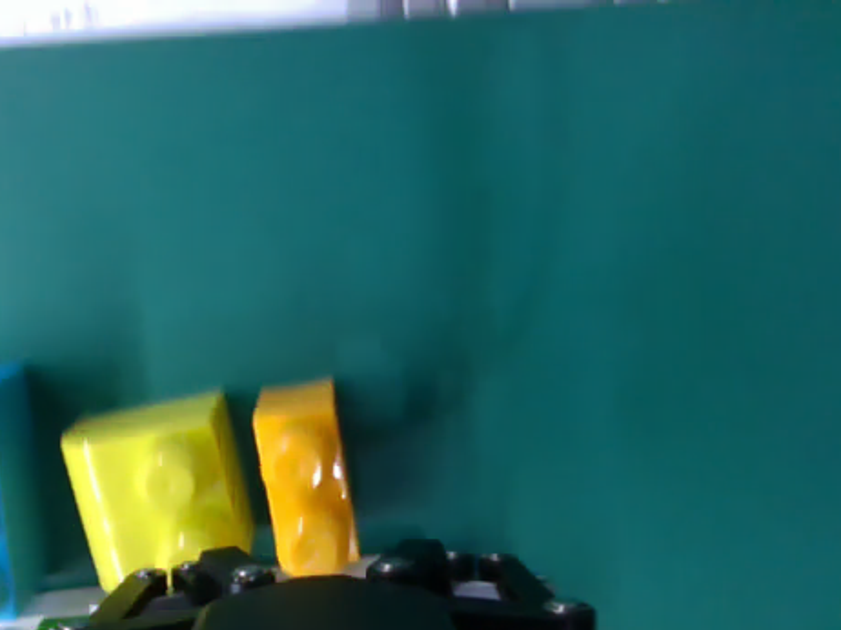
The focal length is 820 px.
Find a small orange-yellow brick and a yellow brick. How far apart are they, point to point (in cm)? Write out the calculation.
Small orange-yellow brick: at (299, 476), depth ≈ 29.5 cm
Yellow brick: at (159, 483), depth ≈ 29.5 cm
Gap across the image ≈ 5.0 cm
Depth gap = 29.5 − 29.5 = 0.0 cm
Straight-line distance = √(gap across the image² + depth gap²) = √(5.0² + 0.0²) = 5.0 cm
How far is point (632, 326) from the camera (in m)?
0.339
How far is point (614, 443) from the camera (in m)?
0.350
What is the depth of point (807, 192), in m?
0.327
